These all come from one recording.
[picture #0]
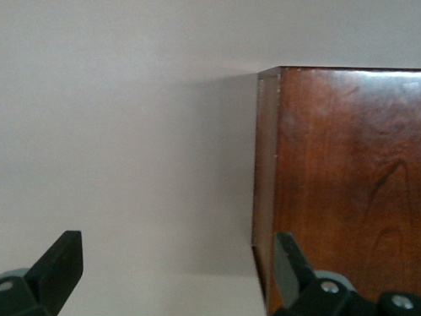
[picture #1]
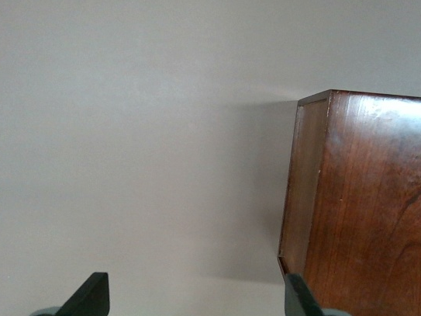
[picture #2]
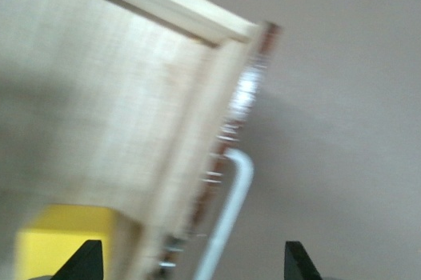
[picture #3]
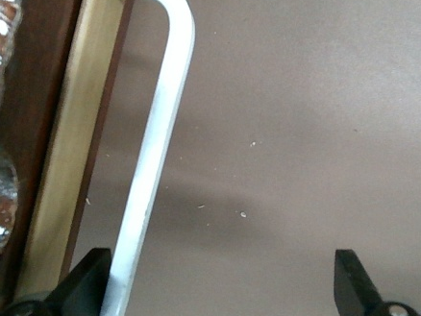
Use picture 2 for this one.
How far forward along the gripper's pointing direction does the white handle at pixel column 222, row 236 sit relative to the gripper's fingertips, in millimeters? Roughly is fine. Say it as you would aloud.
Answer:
Two hundred nine millimetres
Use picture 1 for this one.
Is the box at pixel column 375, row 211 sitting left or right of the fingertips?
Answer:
Right
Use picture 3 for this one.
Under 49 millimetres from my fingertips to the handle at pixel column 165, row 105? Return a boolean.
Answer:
False
